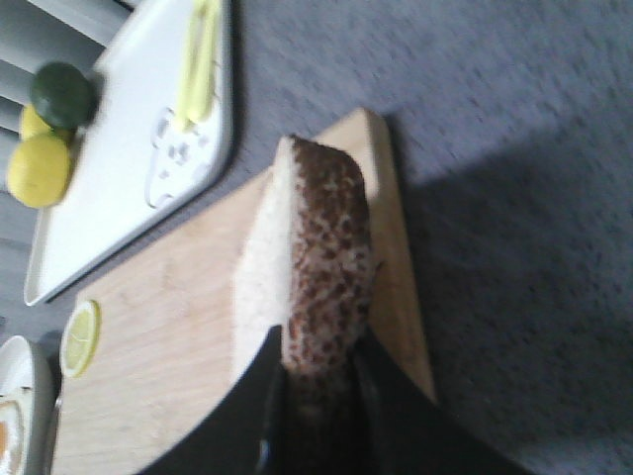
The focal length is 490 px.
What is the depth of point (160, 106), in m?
0.438
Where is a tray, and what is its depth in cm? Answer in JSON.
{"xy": [139, 168], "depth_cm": 43.1}
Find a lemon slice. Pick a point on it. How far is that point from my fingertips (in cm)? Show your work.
Where the fingertips would meet: pixel (325, 359), depth ≈ 11.7 cm
Lemon slice: pixel (80, 338), depth ≈ 37.0 cm
Ahead = object depth - fingertip depth = 37.0 - 11.7 = 25.3 cm
Right of the fingertips ≈ -17.9 cm
Down from the fingertips ≈ 5.3 cm
Total distance = sqrt(ahead^2 + right^2 + down^2) = sqrt(25.3^2 + (-17.9)^2 + 5.3^2) = 31.4 cm
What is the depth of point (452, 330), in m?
0.182
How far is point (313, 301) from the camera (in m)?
0.092
